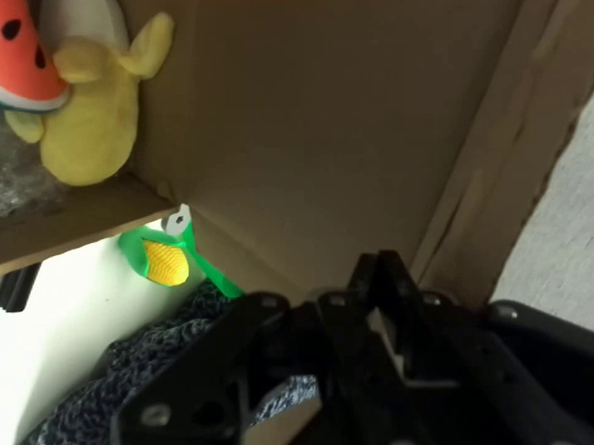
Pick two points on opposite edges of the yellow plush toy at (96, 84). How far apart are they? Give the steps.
Real size ≈ 5.8 cm
Opposite edges: (57, 51), (138, 119)
Size in pixels = √((138 - 57)² + (119 - 51)²) = 106 px
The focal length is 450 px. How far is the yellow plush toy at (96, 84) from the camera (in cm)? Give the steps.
Depth = focal length · real size / size in pixels = 450 · 5.8 / 106 = 24.6 cm
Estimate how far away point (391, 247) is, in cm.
18.6
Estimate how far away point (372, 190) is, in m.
0.188
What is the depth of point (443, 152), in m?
0.161
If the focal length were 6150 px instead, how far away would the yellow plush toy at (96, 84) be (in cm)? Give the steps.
Depth = focal length · real size / size in pixels = 6150 · 5.8 / 106 = 336.5 cm
